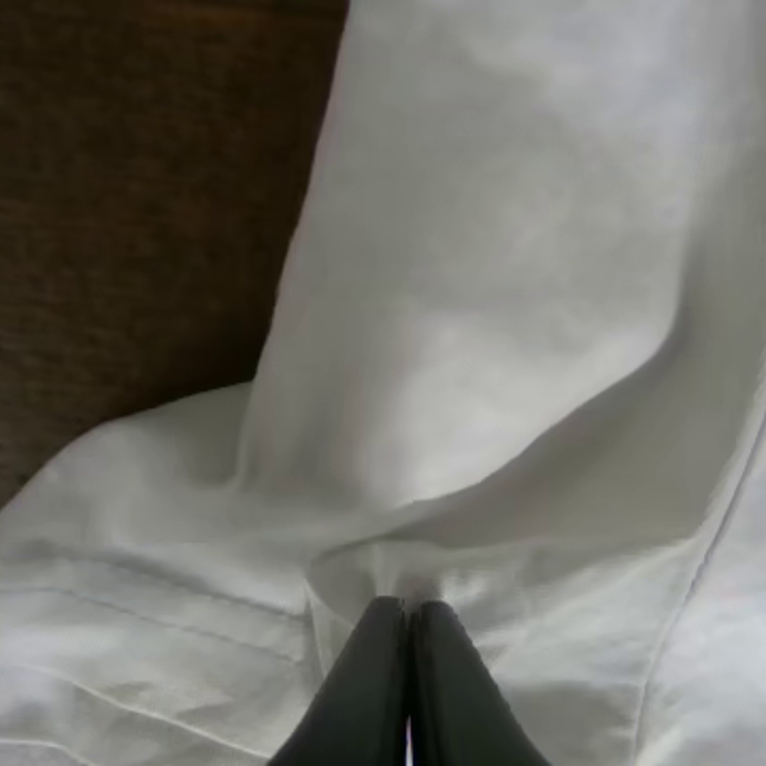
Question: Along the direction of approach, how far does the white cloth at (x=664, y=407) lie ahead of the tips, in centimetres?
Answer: 2.0

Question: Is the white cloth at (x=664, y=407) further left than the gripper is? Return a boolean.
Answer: false

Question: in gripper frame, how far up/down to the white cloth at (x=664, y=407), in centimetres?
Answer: up: 2.5

